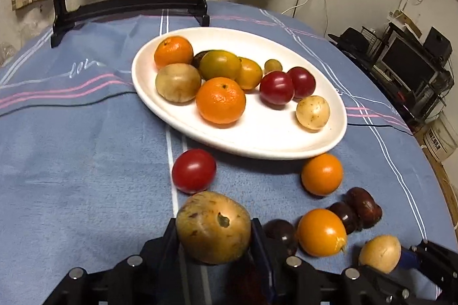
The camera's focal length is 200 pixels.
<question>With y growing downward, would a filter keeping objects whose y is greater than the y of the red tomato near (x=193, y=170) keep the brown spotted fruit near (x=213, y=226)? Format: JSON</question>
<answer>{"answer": "yes"}</answer>
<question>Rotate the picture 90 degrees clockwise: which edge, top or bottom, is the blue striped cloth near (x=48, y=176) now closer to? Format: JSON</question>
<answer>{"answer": "top"}</answer>
